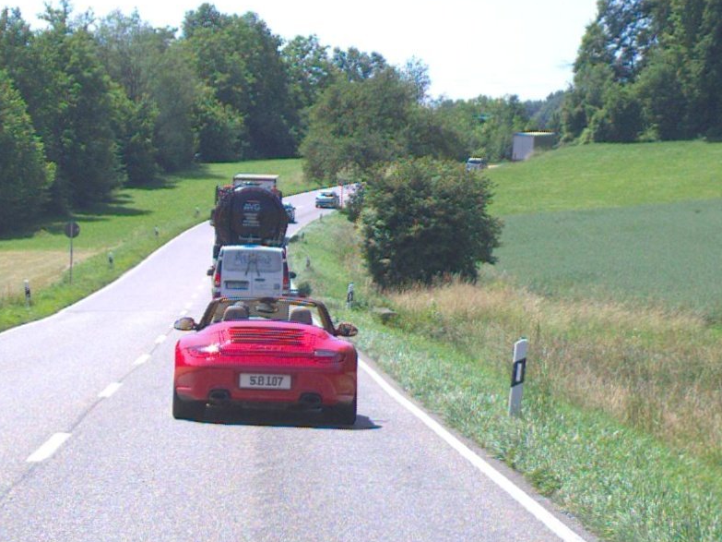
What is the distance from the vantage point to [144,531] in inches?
727

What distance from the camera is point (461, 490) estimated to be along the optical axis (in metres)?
23.0

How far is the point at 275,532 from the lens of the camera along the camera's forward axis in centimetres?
1869

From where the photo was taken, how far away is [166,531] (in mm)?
18514

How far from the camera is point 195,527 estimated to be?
18824mm

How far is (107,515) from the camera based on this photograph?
19443 millimetres

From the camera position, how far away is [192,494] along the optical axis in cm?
2144
